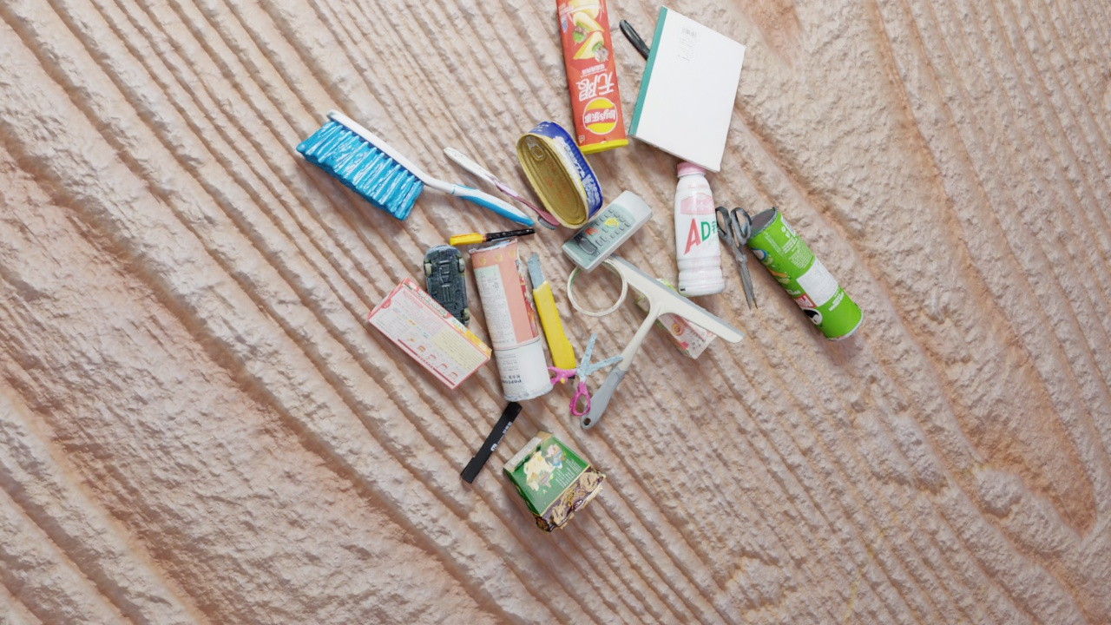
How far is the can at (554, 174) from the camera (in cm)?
109.2
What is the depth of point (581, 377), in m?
1.135
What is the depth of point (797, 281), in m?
1.202
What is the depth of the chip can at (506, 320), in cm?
109.9
